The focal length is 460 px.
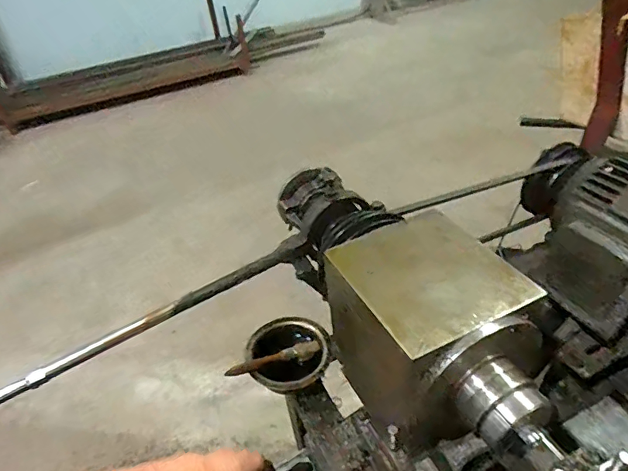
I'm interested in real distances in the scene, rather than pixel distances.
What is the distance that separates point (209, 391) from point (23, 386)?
110.3 cm

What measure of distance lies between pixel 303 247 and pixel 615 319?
404 mm

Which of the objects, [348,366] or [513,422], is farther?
[348,366]

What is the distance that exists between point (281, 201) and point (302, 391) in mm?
300

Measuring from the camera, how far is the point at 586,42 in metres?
0.811

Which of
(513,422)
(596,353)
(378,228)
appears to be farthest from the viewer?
(596,353)

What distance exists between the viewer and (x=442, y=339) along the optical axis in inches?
15.86

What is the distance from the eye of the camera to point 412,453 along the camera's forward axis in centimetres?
48.7

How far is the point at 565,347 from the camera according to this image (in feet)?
2.084

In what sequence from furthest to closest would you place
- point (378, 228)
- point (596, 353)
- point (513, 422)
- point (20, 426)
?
1. point (20, 426)
2. point (596, 353)
3. point (378, 228)
4. point (513, 422)

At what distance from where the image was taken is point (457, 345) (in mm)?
402

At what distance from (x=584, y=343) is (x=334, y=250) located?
0.391m

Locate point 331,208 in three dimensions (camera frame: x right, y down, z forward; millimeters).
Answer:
(24, -38, 647)

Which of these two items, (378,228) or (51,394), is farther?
(51,394)

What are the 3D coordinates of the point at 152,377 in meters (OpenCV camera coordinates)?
(-0.580, 0.511, 1.646)

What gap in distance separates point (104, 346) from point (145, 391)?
1.147m

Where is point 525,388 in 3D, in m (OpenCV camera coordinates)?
(0.188, 0.136, 0.407)

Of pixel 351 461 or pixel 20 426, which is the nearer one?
pixel 351 461

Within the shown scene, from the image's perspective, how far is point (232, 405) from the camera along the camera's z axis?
1560 millimetres

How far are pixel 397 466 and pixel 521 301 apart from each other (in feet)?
0.721

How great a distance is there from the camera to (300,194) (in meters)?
0.710

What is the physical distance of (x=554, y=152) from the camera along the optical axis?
714 mm

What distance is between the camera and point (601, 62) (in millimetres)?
789
